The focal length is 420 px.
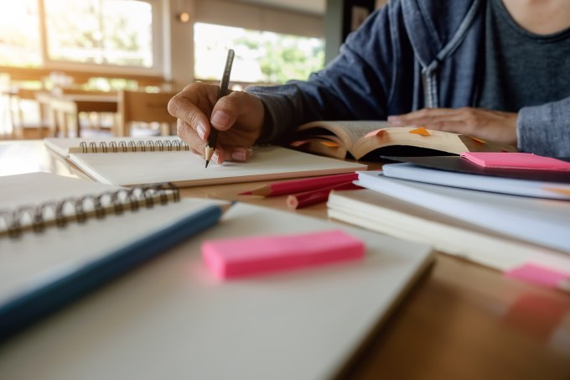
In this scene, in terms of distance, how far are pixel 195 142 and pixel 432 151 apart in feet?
1.27

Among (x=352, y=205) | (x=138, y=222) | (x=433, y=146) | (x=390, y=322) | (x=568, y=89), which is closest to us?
(x=390, y=322)

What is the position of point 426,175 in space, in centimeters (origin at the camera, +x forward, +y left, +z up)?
(38, -13, 1)

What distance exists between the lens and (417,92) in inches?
40.5

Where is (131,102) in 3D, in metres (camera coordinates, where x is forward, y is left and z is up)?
(2.26, 0.82, 0.46)

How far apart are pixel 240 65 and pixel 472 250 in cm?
711

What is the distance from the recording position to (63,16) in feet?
17.1

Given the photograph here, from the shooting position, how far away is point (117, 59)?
571cm

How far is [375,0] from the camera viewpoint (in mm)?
2930

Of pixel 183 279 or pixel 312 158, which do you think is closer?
pixel 183 279

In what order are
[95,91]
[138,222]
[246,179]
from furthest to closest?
[95,91] > [246,179] > [138,222]

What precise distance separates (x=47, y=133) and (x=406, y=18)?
4.35m

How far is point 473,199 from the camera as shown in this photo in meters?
0.32

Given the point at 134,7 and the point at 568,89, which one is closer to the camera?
the point at 568,89

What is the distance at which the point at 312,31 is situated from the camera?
7.56 m

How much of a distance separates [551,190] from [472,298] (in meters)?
0.15

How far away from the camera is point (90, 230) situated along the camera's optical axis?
239 millimetres

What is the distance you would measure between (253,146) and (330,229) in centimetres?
52

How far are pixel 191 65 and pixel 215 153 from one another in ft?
19.1

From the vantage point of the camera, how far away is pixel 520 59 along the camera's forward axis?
0.94 m

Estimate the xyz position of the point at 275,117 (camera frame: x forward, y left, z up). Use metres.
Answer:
(0.77, 0.02, 0.13)

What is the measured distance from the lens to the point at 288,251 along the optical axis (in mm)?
223

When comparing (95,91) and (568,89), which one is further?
(95,91)
